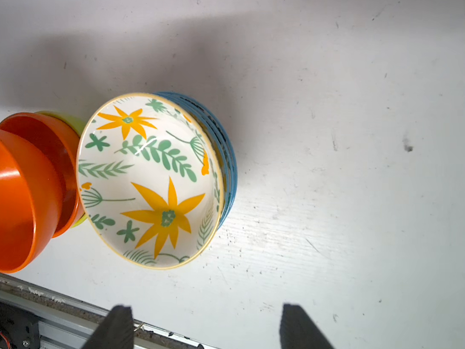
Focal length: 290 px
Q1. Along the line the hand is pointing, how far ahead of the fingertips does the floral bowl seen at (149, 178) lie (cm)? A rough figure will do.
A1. Close to 16 cm.

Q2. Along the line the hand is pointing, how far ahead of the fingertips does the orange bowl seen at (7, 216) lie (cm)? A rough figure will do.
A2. Close to 15 cm.

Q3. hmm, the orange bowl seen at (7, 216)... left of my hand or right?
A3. The orange bowl seen at (7, 216)? left.

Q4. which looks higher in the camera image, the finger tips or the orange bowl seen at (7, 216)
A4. In the camera image, the orange bowl seen at (7, 216) appears higher than the finger tips.

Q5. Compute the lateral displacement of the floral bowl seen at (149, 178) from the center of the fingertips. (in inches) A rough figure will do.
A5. It comes to 2 in left.

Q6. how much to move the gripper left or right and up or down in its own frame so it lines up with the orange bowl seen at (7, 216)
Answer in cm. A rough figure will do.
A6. It's 19 cm left and 8 cm down in the gripper's frame.

